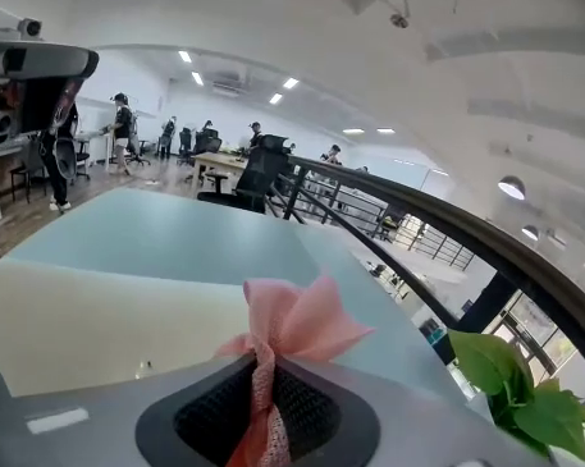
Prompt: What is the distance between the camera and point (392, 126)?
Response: 3.42 meters.

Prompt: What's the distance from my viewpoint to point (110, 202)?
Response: 0.39 meters.

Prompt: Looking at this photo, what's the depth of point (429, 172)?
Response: 5.36 meters.

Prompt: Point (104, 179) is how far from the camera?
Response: 2.44 meters.

